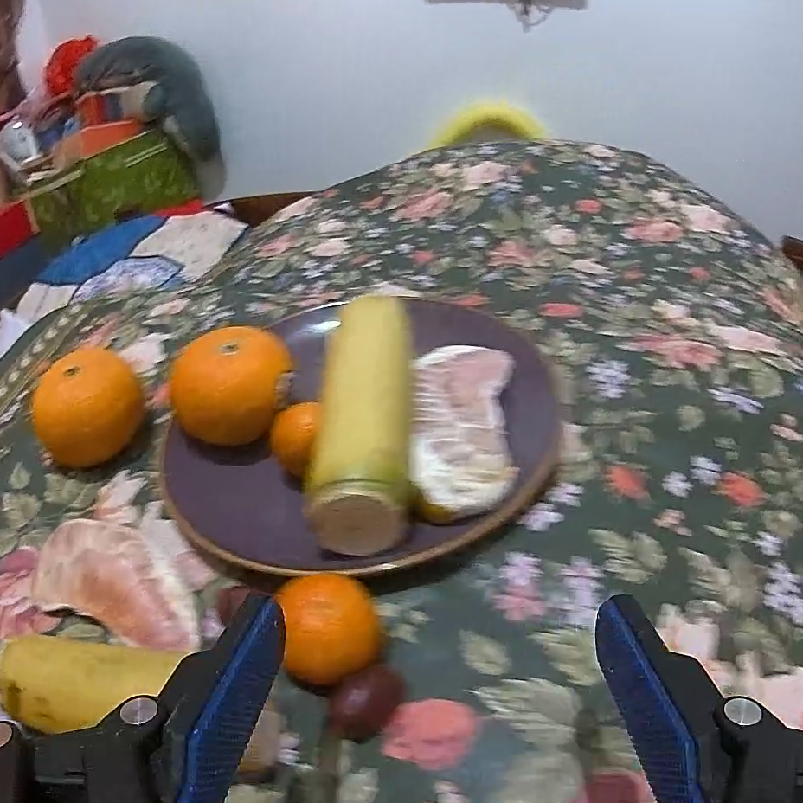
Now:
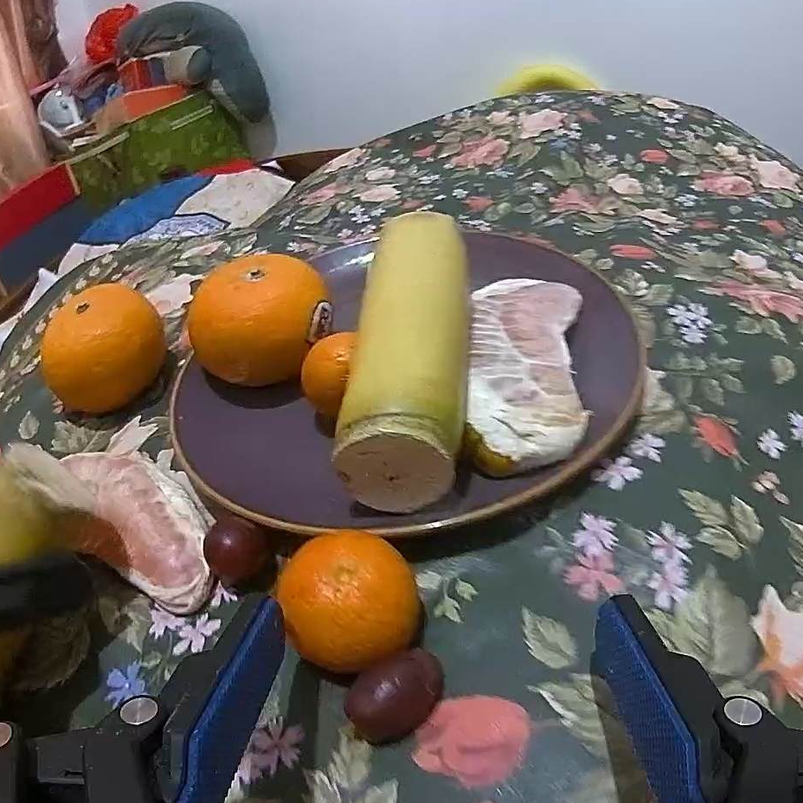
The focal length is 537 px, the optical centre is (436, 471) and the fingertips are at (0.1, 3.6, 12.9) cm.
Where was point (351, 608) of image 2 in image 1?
[326, 634]
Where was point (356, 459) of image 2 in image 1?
[326, 515]
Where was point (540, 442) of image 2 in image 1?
[473, 496]
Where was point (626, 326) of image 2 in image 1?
[551, 385]
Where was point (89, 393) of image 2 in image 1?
[79, 450]
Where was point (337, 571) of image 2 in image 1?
[314, 604]
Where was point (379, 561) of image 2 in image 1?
[347, 595]
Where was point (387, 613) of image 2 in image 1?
[355, 636]
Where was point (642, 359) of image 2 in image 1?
[564, 414]
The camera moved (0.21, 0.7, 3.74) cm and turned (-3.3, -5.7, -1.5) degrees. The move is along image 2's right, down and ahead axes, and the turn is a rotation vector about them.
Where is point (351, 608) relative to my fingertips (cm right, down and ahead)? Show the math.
In image 1: (326, 634)
Lens distortion: too large to triangulate
Depth: about 12.1 cm
Right of the camera = (x - centre x) * depth / focal length = (351 - 436) * 12.1 / 537 = -1.9 cm
Down from the camera = (y - centre y) * depth / focal length = (608 - 471) * 12.1 / 537 = 3.1 cm
Offset = (right, down, depth) - fingertips = (-1.9, 3.1, 12.1) - (0.1, 3.6, 12.9) = (-2.0, -0.5, -0.8) cm
Between the fingers? maybe
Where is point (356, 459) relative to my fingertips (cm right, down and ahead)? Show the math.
In image 1: (326, 515)
Lens distortion: too large to triangulate
Depth: about 14.2 cm
Right of the camera = (x - centre x) * depth / focal length = (356 - 436) * 14.2 / 537 = -2.1 cm
Down from the camera = (y - centre y) * depth / focal length = (459 - 471) * 14.2 / 537 = -0.3 cm
Offset = (right, down, depth) - fingertips = (-2.1, -0.3, 14.2) - (0.1, 3.6, 12.9) = (-2.2, -3.9, 1.3) cm
Between the fingers? no
